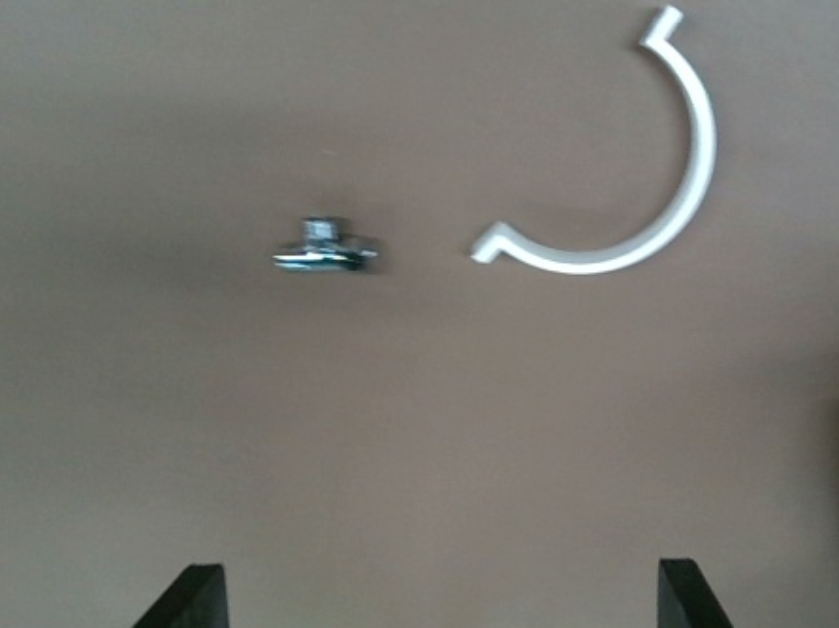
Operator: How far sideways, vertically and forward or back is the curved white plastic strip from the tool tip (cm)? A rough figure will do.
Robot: 2 cm to the right, then 8 cm up, then 32 cm forward
